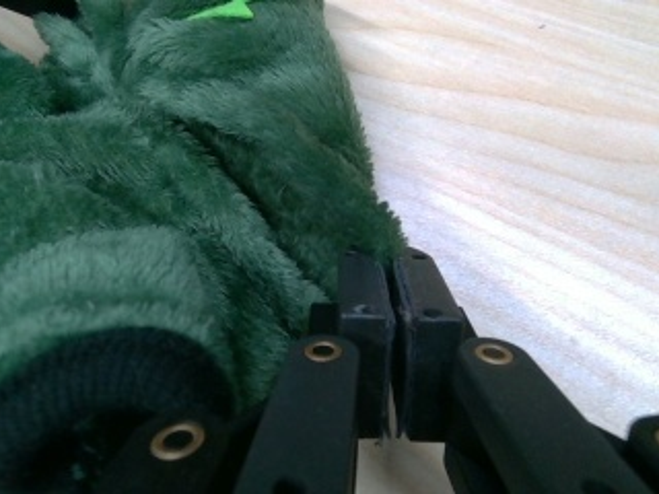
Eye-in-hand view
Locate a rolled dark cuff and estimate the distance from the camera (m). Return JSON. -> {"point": [95, 402], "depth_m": 0.070}
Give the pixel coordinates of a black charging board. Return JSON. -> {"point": null}
